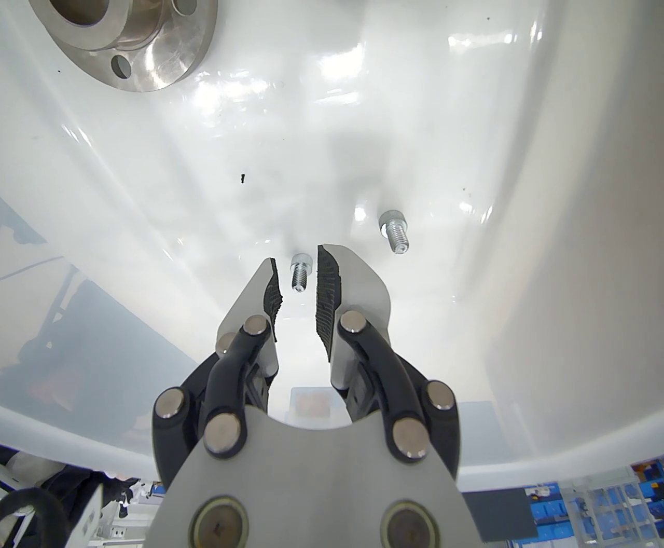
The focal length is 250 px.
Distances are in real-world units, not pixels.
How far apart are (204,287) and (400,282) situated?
12.9cm

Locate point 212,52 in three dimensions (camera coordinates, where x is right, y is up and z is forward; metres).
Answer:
(-0.035, 0.071, 0.079)

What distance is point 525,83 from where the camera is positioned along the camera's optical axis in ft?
0.26

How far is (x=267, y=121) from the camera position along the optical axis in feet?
0.31

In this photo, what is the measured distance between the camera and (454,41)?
73 millimetres

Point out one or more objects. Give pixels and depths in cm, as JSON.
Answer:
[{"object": "steel flange", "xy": [130, 42], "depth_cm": 6.3}, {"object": "small bolt", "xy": [300, 272], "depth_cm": 13.7}]

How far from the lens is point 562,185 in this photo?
0.338 feet

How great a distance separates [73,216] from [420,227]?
18.4 cm

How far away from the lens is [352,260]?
11.0 cm

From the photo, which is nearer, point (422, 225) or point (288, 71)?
point (288, 71)

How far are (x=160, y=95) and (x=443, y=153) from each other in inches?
4.37

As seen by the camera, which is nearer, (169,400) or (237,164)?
(169,400)

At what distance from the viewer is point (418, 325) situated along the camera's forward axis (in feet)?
0.62

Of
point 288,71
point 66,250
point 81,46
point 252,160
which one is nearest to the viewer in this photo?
point 81,46

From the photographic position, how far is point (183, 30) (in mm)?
68

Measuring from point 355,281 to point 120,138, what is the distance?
11.3 cm

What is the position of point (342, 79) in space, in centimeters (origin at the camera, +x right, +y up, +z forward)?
(0.8, 6.4, 8.3)

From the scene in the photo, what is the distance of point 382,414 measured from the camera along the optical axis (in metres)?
0.06
